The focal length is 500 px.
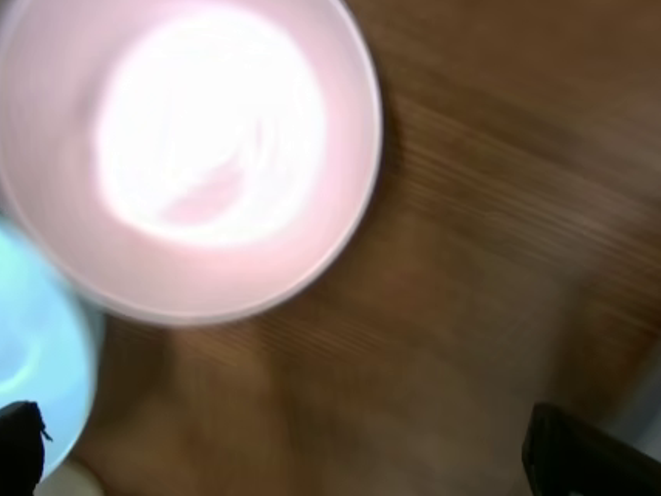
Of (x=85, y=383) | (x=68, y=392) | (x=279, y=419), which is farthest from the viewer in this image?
(x=279, y=419)

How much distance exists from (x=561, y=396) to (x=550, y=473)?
0.536 ft

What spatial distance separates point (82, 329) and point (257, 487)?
123mm

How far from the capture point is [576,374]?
0.235 m

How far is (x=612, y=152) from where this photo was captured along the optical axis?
0.690 feet

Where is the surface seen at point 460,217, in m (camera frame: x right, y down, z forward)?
(0.053, -0.012, 0.212)

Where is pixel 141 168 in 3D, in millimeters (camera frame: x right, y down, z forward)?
(-76, -32, 195)

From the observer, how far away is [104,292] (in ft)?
0.529

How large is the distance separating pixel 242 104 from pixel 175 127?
2.8cm

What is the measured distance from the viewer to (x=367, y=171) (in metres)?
0.189

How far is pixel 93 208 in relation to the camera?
18.4 centimetres

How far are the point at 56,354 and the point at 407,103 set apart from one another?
0.182 metres

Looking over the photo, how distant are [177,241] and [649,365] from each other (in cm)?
21.4

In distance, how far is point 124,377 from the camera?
0.715 feet

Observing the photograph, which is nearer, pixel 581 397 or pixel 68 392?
pixel 68 392

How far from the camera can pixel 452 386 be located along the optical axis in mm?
232

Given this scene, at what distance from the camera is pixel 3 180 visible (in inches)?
5.99

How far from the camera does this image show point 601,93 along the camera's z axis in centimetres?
20.4

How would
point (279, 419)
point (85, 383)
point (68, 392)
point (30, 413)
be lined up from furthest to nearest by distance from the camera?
point (279, 419) > point (68, 392) > point (85, 383) > point (30, 413)

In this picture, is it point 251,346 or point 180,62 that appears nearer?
point 180,62

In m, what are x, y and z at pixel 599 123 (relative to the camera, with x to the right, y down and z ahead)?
(0.106, -0.049, 0.207)

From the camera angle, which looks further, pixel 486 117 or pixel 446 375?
pixel 446 375

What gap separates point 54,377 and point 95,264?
0.079m
